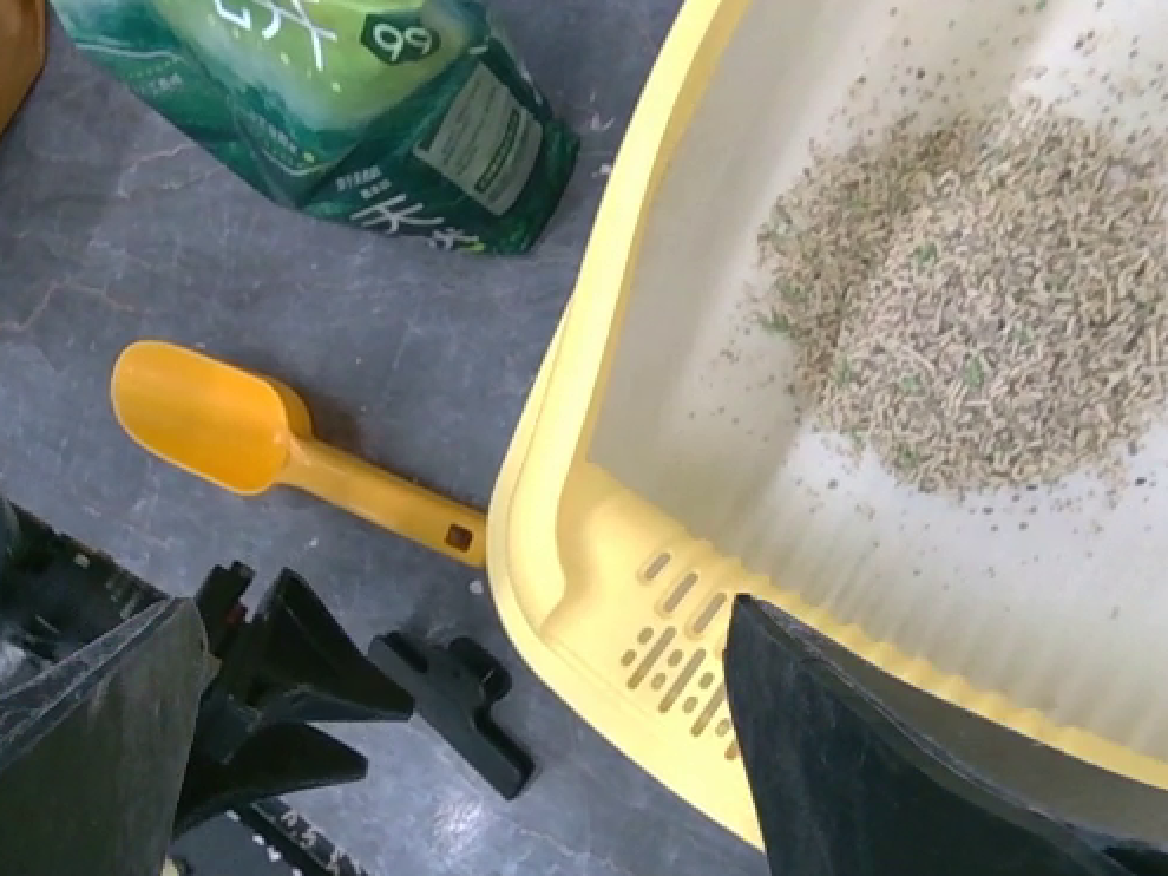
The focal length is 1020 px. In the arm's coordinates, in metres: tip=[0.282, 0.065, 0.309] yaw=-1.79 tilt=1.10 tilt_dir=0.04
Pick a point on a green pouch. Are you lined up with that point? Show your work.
Green pouch: pixel (336, 74)
Where the gripper would land if it went straight down: (799, 644)
Error right in the picture ≈ -0.116 m
Error up in the picture ≈ 0.192 m
Picture right, in the arm's axes = (cos(yaw), sin(yaw)) = (cos(-1.79), sin(-1.79)) = (-0.217, -0.976)
Picture up, in the arm's axes = (-sin(yaw), cos(yaw)) = (0.976, -0.217)
Move = error right · picture right + error up · picture up = -0.116 · (-0.217, -0.976) + 0.192 · (0.976, -0.217) = (0.213, 0.072) m
Target = tip + move = (0.282, 0.065) + (0.213, 0.072) = (0.495, 0.137) m
Length of the move = √(0.213² + 0.072²) = 0.225 m
Lined up (within 0.02 m)? 0.225 ≥ 0.02, so no
